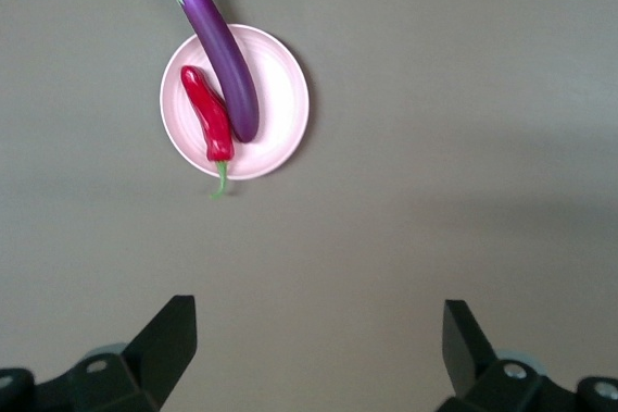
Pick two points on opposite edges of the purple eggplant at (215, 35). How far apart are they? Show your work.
Real size: about 3.7 cm
Edges: (201, 42), (230, 29)
Size in the image = sqrt((230 - 201)^2 + (42 - 29)^2) = 32 px
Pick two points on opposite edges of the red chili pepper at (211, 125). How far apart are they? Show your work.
Real size: about 14.6 cm
Edges: (196, 68), (225, 177)
Size in the image = sqrt((225 - 196)^2 + (177 - 68)^2) = 113 px
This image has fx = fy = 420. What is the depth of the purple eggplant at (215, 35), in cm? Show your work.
Depth = focal length * real size / size in the image = 420 * 3.7 / 32 = 48.6 cm
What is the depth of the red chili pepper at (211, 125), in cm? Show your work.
Depth = focal length * real size / size in the image = 420 * 14.6 / 113 = 54.3 cm
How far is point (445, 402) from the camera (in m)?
0.086
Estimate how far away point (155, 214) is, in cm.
60.1
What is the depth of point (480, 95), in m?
0.538
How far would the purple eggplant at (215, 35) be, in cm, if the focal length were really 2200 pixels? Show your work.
Depth = focal length * real size / size in the image = 2200 * 3.7 / 32 = 254.4 cm
